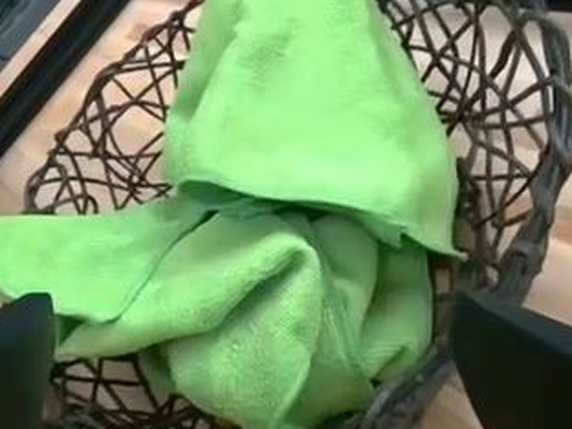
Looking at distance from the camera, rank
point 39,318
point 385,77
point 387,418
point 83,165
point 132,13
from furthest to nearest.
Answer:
point 132,13 → point 83,165 → point 385,77 → point 387,418 → point 39,318

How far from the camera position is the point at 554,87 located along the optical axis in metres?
0.227

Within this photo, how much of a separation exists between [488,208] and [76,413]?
23.4cm

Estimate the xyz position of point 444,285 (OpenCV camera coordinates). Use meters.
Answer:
(0.079, 0.036, 0.319)

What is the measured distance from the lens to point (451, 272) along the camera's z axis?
0.312 m

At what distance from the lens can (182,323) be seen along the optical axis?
263 mm

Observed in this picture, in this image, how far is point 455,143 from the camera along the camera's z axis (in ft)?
1.169

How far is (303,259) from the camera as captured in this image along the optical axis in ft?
0.862

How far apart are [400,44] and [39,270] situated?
235 millimetres

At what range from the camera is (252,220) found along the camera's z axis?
290 mm

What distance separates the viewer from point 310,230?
0.288 meters

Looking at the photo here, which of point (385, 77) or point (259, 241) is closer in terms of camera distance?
point (259, 241)

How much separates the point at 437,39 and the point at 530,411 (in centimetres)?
33.1

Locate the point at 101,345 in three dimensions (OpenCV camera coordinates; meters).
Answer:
(-0.088, 0.062, 0.273)

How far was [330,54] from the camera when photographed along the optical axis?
31.2 cm

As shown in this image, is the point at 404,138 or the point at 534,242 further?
the point at 404,138

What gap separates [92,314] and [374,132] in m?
0.164

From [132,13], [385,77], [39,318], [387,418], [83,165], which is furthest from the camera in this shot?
[132,13]

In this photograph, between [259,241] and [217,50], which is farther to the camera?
[217,50]

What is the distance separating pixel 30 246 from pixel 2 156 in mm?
426

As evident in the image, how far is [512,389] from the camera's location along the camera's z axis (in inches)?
3.69

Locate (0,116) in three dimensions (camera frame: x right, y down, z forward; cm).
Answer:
(-35.4, -12.2, 69.8)

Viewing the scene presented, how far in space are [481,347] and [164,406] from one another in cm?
26.1
